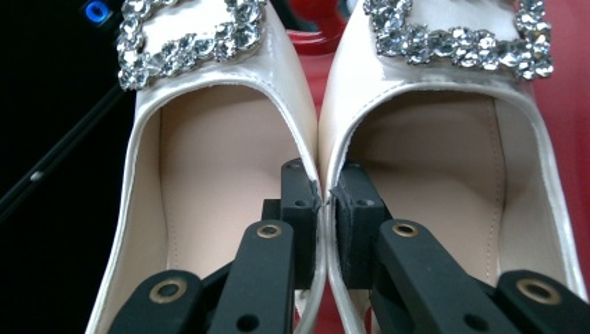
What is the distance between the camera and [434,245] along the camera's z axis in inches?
2.53

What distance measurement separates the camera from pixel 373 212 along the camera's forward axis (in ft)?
0.246

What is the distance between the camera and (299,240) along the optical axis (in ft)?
0.259

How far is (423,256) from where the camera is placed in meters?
0.061

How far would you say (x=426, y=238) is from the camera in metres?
0.067

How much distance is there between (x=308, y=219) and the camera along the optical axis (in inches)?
3.04
